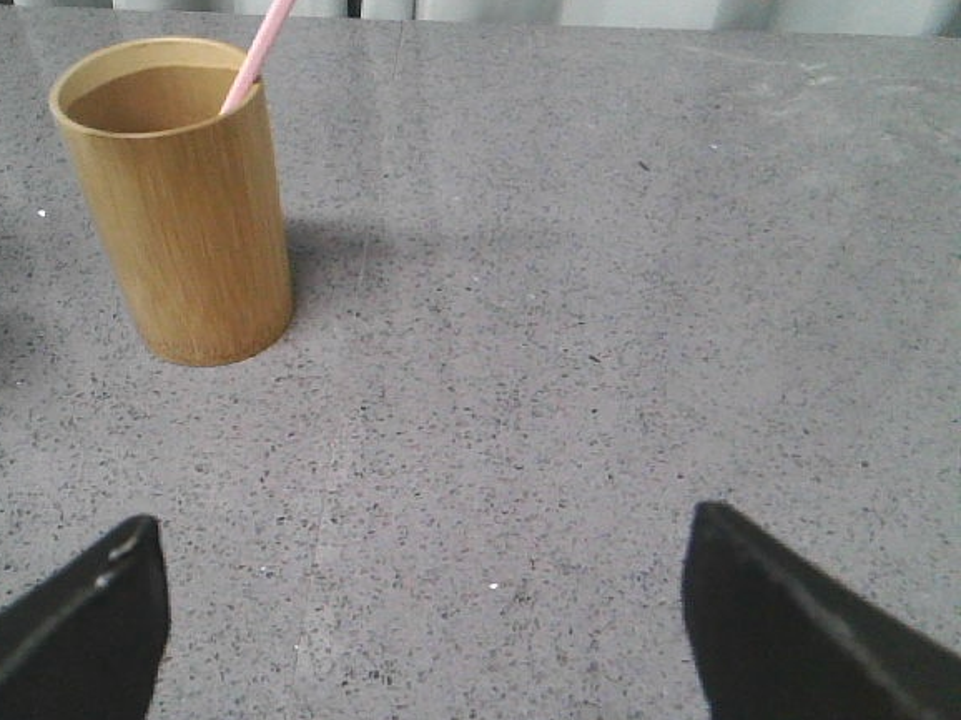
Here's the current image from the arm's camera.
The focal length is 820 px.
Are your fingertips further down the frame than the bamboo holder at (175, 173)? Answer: Yes
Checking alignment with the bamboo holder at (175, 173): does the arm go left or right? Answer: Left
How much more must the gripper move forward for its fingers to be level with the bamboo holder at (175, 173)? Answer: Roughly 0.22 m
